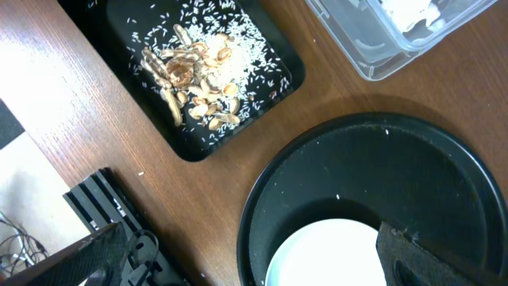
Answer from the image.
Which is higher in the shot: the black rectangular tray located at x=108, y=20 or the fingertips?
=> The black rectangular tray located at x=108, y=20
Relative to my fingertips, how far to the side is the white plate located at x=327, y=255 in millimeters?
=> 102 millimetres to the right
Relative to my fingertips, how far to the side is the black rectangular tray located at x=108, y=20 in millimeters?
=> 195 millimetres to the left
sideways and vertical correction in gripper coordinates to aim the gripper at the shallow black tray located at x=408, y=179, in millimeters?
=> 214 millimetres to the right and 129 millimetres down
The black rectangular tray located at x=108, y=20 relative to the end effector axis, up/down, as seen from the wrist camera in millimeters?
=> 70 millimetres up
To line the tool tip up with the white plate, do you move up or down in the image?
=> Down
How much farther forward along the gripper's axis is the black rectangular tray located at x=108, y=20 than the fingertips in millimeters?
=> Around 306 millimetres
